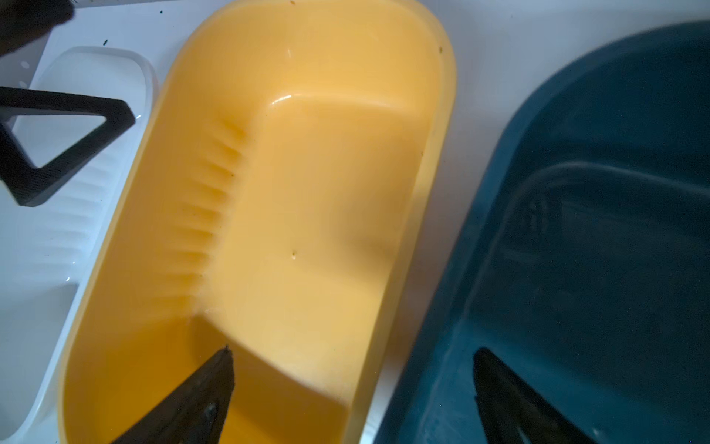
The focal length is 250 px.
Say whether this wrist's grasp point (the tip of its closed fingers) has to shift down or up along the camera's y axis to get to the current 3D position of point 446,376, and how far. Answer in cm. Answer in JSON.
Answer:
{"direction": "down", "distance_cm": 2.4}

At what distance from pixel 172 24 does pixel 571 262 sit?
403 millimetres

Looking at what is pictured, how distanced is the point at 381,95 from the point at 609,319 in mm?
155

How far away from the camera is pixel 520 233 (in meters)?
0.125

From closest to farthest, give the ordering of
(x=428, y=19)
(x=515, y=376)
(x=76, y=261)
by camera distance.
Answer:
(x=515, y=376)
(x=428, y=19)
(x=76, y=261)

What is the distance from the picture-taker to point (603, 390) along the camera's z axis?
10.7 cm

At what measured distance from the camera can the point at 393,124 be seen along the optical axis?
15.4 centimetres

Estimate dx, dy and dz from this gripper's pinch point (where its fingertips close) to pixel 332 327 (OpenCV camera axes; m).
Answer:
(-0.012, 0.011, 0.056)

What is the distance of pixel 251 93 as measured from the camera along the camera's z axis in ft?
0.582

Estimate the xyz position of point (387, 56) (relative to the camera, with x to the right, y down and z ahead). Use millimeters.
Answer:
(18, -80, 132)

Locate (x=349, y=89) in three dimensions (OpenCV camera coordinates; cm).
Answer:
(-0.3, -7.9, 16.2)

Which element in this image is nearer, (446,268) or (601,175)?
(446,268)

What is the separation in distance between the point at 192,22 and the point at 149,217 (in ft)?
0.756

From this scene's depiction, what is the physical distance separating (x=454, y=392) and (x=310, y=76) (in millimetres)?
193

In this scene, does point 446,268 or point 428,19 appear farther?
point 428,19

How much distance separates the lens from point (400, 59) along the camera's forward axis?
0.129 metres

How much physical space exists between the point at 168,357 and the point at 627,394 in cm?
24.6

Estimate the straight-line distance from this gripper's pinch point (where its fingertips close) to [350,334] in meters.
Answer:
0.054

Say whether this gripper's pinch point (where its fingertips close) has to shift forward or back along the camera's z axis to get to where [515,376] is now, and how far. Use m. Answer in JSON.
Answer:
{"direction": "back", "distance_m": 0.017}

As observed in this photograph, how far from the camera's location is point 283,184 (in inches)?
6.90

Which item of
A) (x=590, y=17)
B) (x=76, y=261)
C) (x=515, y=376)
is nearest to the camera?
(x=515, y=376)

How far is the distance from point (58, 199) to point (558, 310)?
373mm

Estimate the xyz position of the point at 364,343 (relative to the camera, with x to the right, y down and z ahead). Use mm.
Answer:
(6, 67, 143)

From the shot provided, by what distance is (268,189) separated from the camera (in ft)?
0.586

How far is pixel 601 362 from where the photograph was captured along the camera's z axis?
10.9 cm

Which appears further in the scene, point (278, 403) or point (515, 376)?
point (278, 403)

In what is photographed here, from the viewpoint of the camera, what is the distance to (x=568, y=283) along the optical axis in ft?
0.383
